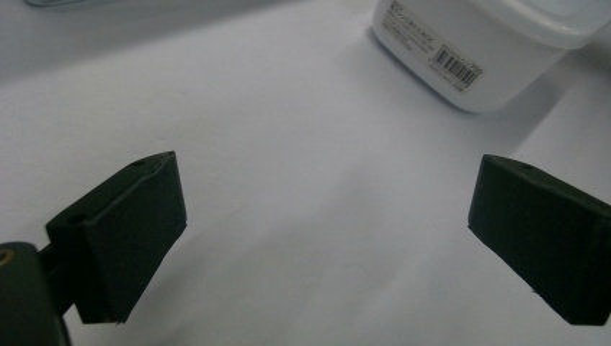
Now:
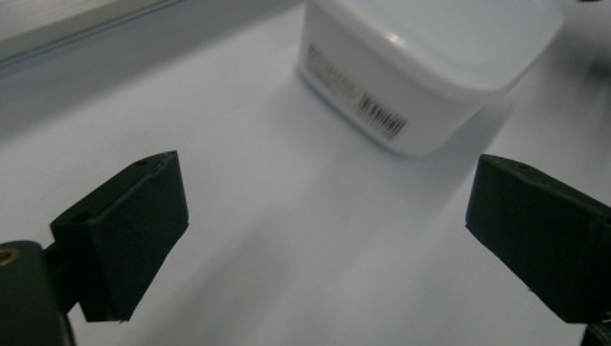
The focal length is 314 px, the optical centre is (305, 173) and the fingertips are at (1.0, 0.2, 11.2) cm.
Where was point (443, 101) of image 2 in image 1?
[526, 44]
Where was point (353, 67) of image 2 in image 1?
[436, 17]
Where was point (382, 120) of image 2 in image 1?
[456, 71]
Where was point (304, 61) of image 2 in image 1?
[382, 18]
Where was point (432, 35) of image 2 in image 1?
out of view
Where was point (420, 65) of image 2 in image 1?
[510, 6]
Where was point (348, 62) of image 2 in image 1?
[431, 14]
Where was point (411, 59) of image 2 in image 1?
[501, 1]
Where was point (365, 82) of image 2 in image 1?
[445, 32]
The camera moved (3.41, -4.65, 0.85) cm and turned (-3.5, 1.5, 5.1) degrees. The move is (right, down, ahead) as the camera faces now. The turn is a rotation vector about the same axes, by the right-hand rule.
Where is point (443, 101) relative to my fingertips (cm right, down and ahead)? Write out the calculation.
In image 1: (526, 44)
Lens distortion: small
With the camera's turn undone = (526, 44) rotated by (3.5, -1.5, -5.1) degrees = (507, 4)
Parallax in y = 4 - 101 = -97 px
Pixels from centre = 4 - 173 = -169 px
Depth = (focal length × move down - pixels from centre × move ahead) / parallax = (314 × (-4.65) - (-169) × 0.85) / (-97) = (-1460.1 - (-143.65)) / (-97) = -1316.45 / (-97) = 13.6 cm
Right of the camera = (x - centre x) × depth / focal length = (443 - 305) × 13.6 / 314 = 6.0 cm
Down from the camera = (y - centre y) × depth / focal length = (101 - 173) × 13.6 / 314 = -3.1 cm
Offset = (right, down, depth) - fingertips = (6.0, -3.1, 13.6) - (1.0, 0.2, 11.2) = (5.0, -3.3, 2.4) cm
Would the fingertips close on that exact spot? no
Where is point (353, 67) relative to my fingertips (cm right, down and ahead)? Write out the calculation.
In image 1: (436, 17)
Lens distortion: small
With the camera's turn undone = (436, 17) rotated by (3.5, -1.5, -5.1) degrees = (415, -17)
Parallax in y = -17 - 67 = -84 px
Pixels from centre = -17 - 173 = -190 px
Depth = (focal length × move down - pixels from centre × move ahead) / parallax = (314 × (-4.65) - (-190) × 0.85) / (-84) = (-1460.1 - (-161.5)) / (-84) = -1298.6 / (-84) = 15.5 cm
Right of the camera = (x - centre x) × depth / focal length = (353 - 305) × 15.5 / 314 = 2.4 cm
Down from the camera = (y - centre y) × depth / focal length = (67 - 173) × 15.5 / 314 = -5.2 cm
Offset = (right, down, depth) - fingertips = (2.4, -5.2, 15.5) - (1.0, 0.2, 11.2) = (1.4, -5.4, 4.3) cm
Would the fingertips close on that exact spot? no
